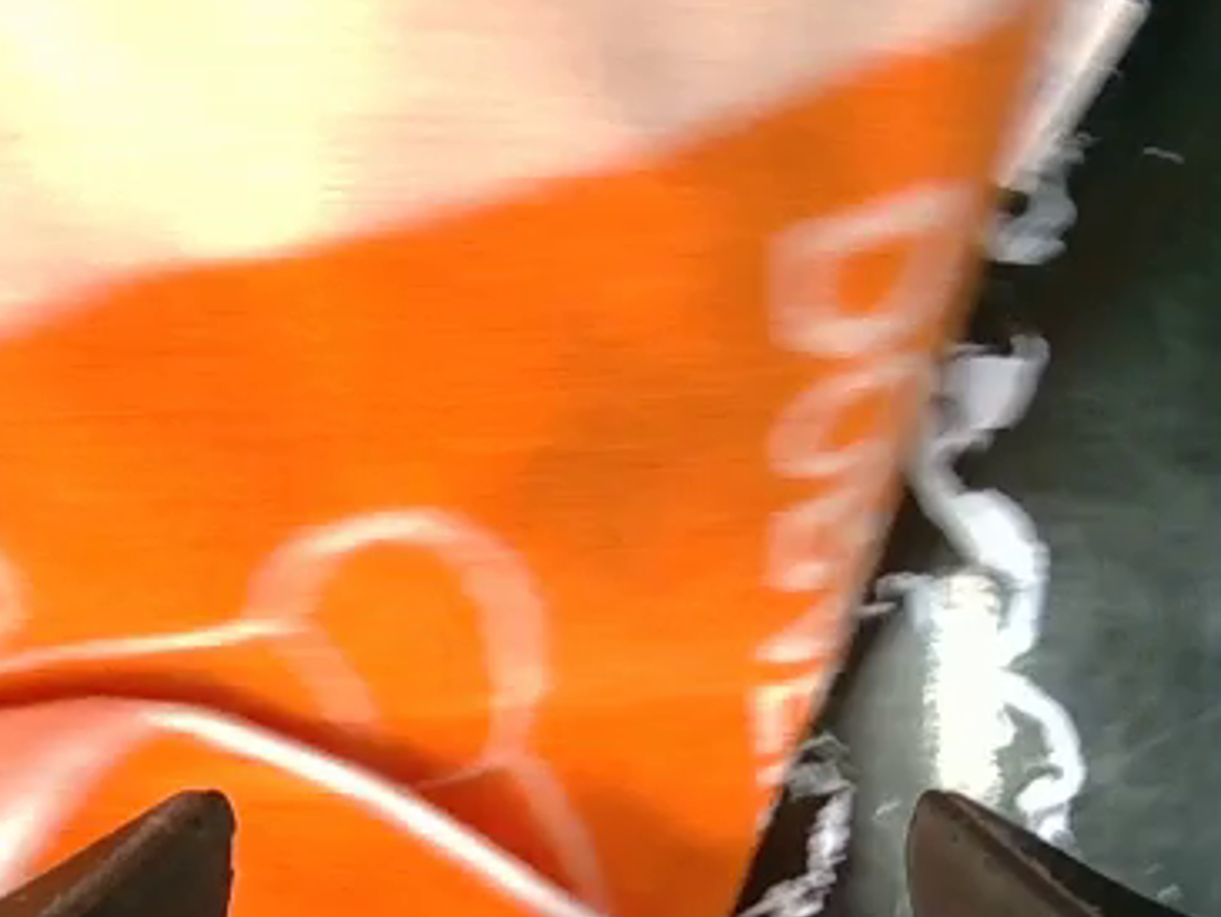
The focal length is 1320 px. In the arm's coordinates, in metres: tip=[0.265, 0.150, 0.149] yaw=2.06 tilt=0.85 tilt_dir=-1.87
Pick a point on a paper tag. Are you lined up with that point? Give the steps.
Paper tag: pixel (1072, 95)
Going straight down, the gripper lands at: (1021, 579)
Offset right in the picture ≈ 0.003 m
Offset up in the picture ≈ 0.086 m
Picture right, in the arm's axes = (cos(yaw), sin(yaw)) = (cos(2.06), sin(2.06)) = (-0.470, 0.883)
Picture up, in the arm's axes = (-sin(yaw), cos(yaw)) = (-0.883, -0.470)
Move = offset right × picture right + offset up × picture up = 0.003 × (-0.470, 0.883) + 0.086 × (-0.883, -0.470) = (-0.077, -0.038) m
New position = tip + move = (0.265, 0.150) + (-0.077, -0.038) = (0.188, 0.112) m
Distance to move = √((-0.077)² + (-0.038)²) = 0.086 m
Lined up (within 0.02 m)? 0.086 ≥ 0.02, so no
